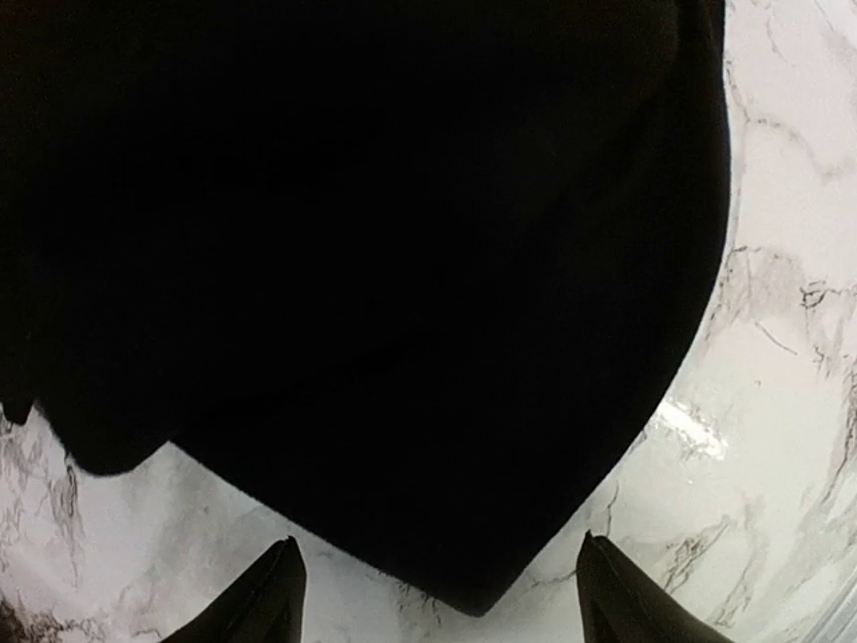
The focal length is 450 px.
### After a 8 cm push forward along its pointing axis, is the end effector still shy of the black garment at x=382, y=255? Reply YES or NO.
NO

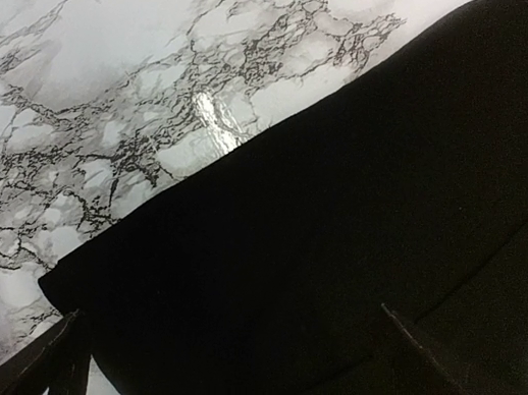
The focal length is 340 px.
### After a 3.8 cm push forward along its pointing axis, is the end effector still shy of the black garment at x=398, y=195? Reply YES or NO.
YES

